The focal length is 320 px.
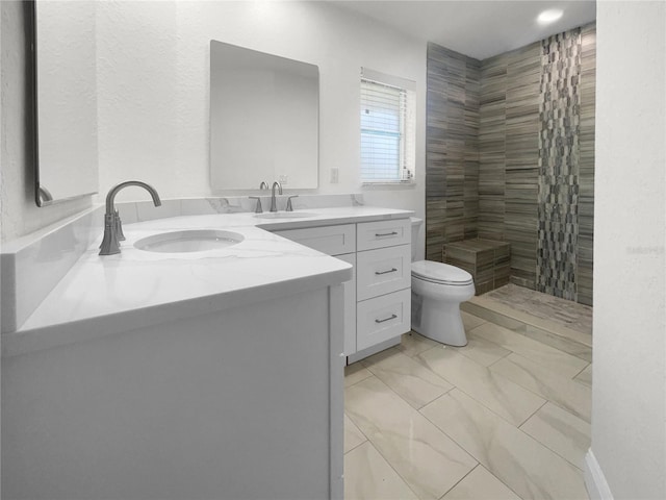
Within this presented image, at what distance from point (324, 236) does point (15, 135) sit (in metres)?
1.27

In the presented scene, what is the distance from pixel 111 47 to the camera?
1.54 metres

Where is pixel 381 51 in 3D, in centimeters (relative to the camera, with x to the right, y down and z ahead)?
(39, -158, 256)

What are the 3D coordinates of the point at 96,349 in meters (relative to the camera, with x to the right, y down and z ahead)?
(-0.35, 0.15, 0.48)

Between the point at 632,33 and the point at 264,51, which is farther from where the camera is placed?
the point at 264,51

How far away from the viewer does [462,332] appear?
2213mm

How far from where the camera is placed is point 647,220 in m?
0.82

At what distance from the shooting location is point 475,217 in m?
3.41

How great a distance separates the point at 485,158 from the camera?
3.34 meters

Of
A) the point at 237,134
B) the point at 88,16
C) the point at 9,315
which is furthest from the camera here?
the point at 237,134

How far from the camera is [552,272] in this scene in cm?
294

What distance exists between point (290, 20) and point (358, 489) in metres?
2.61

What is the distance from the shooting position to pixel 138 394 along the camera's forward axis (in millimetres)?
514

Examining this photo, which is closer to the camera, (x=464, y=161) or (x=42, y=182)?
(x=42, y=182)

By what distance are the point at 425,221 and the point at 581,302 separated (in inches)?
58.6

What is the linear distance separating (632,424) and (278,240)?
3.75ft

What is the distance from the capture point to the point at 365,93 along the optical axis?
8.36ft

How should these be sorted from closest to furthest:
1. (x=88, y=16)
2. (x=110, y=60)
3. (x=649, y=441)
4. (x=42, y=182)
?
(x=42, y=182)
(x=649, y=441)
(x=88, y=16)
(x=110, y=60)

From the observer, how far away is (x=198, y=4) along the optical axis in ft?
5.91

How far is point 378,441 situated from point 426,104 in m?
2.66

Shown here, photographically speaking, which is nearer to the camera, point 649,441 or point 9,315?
point 9,315

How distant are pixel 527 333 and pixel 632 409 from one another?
1.58 meters

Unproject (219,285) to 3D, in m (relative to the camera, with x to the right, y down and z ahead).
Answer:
(-0.21, 0.07, 0.60)
